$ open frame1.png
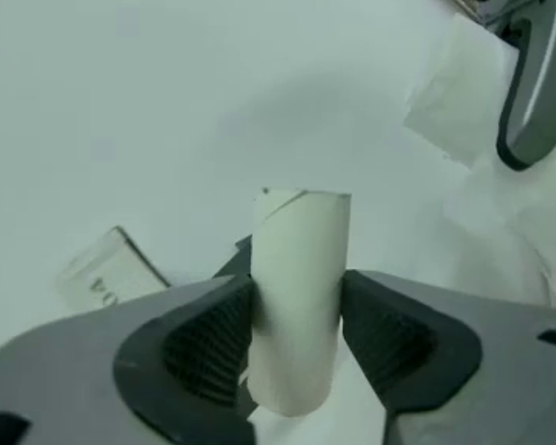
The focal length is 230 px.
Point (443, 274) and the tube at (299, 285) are 14.3 inches apart.
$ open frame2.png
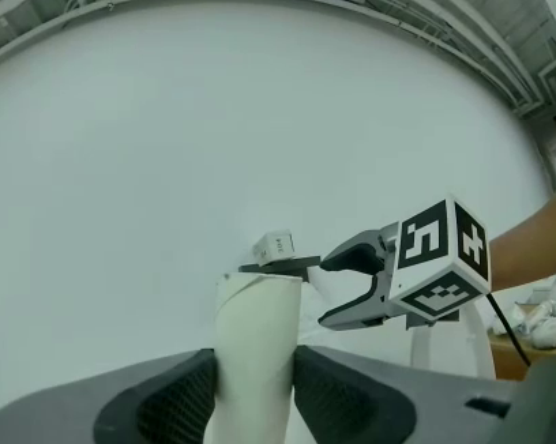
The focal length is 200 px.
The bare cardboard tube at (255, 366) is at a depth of 3.1 inches.
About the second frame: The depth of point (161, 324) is 15.3 inches.
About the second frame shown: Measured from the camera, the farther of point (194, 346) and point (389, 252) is point (194, 346).
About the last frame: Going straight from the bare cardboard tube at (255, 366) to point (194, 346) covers 16.8 inches.
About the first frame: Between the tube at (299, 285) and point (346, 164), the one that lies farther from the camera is point (346, 164).
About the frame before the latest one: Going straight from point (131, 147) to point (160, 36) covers 7.9 inches.
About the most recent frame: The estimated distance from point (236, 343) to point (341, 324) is 7.7 inches.
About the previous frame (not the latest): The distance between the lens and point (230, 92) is 11.4 inches.
